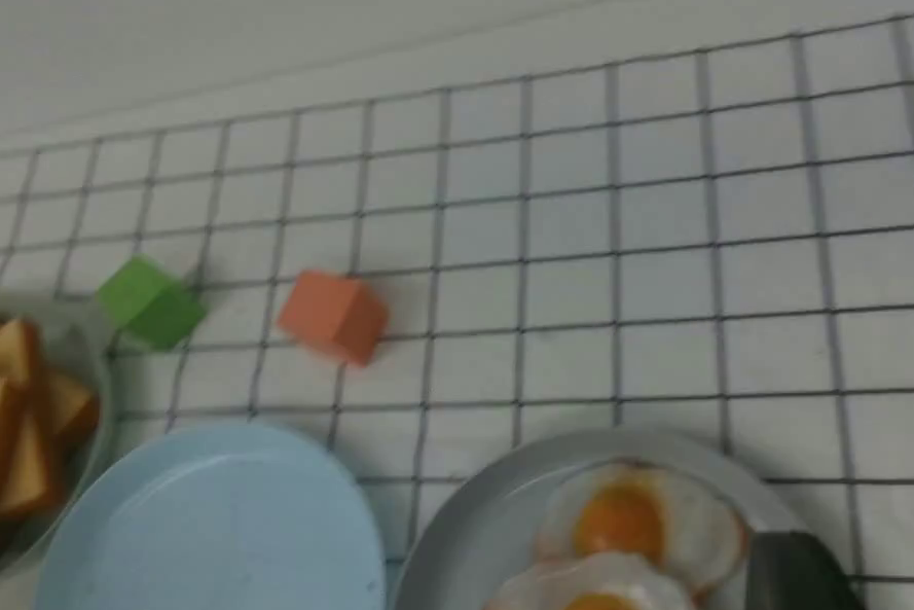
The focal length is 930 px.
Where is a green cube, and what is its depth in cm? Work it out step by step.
Pixel: (152, 307)
Opposite edges: (116, 272), (182, 338)
Apparent size = sqrt((182 - 116)^2 + (338 - 272)^2) = 93 px
Actual size: about 4.9 cm
Depth = focal length * actual size / apparent size = 930 * 4.9 / 93 = 49.0 cm
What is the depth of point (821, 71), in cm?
46.4
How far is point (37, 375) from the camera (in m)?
0.500
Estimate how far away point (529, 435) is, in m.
0.433
